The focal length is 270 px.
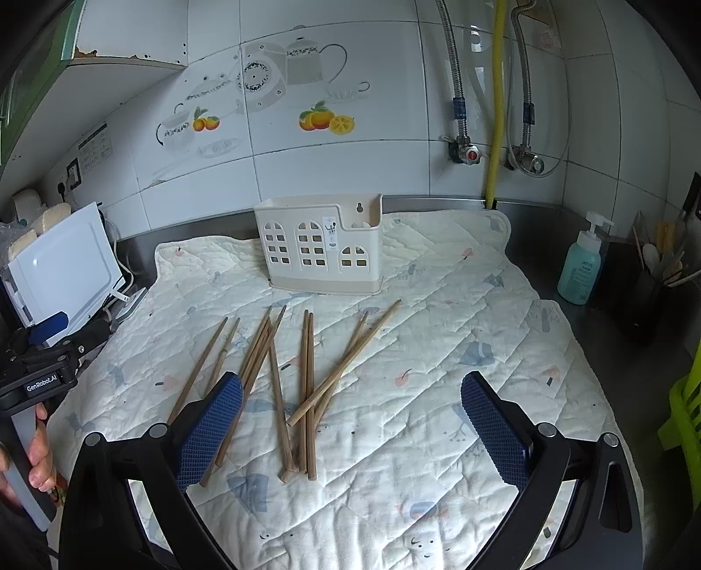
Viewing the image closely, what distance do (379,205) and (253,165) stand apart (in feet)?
0.91

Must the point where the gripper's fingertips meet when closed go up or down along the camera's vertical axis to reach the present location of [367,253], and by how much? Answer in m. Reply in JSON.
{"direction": "up", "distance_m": 0.100}

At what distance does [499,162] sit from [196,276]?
0.67m

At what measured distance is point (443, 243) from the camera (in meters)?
0.49

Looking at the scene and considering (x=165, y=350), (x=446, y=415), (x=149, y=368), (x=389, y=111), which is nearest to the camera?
(x=446, y=415)

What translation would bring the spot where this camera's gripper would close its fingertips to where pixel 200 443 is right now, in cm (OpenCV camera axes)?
(-4.9, 1.0, -6.2)

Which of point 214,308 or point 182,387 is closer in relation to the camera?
point 182,387

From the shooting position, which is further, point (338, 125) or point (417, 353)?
point (338, 125)

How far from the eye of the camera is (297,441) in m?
0.23

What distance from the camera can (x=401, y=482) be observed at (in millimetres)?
182

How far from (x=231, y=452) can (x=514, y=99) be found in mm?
666

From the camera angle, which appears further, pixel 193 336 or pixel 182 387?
pixel 193 336

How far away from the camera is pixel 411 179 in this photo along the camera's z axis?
1.514 feet

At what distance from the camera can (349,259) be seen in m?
0.39

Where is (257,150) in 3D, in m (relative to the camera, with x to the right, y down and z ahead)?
(-0.175, -0.282, 0.439)

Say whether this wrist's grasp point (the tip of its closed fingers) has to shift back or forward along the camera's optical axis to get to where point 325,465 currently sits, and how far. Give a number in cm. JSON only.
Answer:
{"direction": "forward", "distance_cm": 7.4}

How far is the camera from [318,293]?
0.43 metres

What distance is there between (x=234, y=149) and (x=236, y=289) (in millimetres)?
276

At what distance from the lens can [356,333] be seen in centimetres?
34.3

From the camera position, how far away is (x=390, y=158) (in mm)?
442

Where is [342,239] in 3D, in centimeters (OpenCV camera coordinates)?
(-1.0, -8.2, 37.1)

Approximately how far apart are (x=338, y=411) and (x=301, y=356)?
9.2 cm

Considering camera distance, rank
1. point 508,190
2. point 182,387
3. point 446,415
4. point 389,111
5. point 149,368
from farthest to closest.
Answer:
point 508,190, point 389,111, point 149,368, point 182,387, point 446,415

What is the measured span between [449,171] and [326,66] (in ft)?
0.99

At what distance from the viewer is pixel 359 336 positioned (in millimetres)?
338

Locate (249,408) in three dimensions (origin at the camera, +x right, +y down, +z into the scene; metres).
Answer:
(-0.106, 0.117, 0.255)

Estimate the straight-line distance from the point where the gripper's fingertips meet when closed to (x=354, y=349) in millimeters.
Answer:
190
